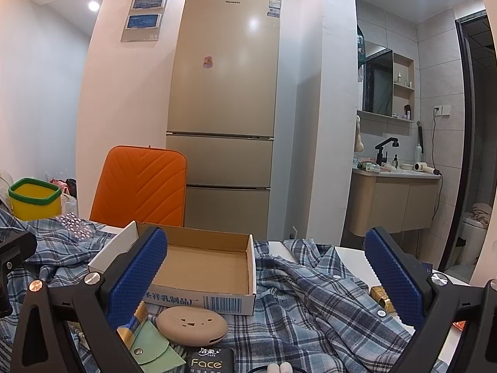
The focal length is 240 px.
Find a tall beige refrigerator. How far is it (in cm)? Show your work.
Position in the image: (224, 73)
Edge pixels: (169, 107), (274, 115)
Apparent size = √((274 - 169)² + (115 - 107)²) = 105 px
Real size ≈ 50.5 cm
Distance = focal length · real size / apparent size = 240 · 50.5 / 105 = 115.4 cm
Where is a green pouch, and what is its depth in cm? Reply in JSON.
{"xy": [151, 344], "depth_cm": 16.3}
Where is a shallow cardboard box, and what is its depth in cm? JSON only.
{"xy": [207, 269], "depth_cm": 36.3}
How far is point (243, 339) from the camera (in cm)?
20.5
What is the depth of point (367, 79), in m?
1.691
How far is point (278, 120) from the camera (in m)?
1.662
